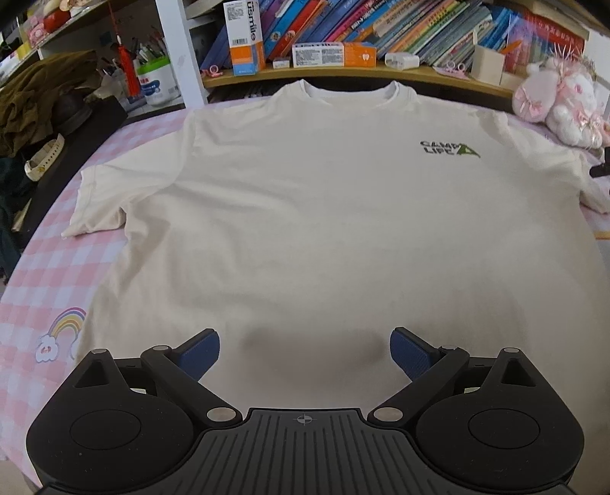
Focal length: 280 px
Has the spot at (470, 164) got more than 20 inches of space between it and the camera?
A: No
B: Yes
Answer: A
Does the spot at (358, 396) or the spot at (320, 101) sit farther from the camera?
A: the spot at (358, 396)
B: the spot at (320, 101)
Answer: B
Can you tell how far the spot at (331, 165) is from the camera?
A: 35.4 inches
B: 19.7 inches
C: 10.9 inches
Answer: C
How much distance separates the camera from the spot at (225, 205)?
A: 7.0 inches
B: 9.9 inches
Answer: B
